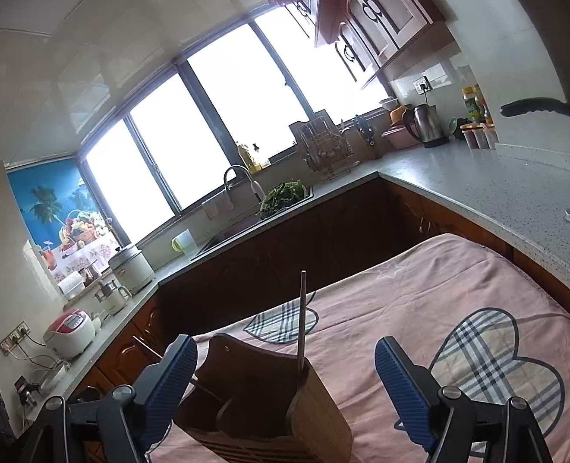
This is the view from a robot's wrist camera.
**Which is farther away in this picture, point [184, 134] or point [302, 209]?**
Point [184, 134].

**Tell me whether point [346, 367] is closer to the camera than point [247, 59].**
Yes.

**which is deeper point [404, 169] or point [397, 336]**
Point [404, 169].

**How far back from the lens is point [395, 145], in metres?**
1.52 m.

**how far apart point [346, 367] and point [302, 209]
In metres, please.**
1.02 m.

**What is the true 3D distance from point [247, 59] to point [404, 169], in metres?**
1.57 m.

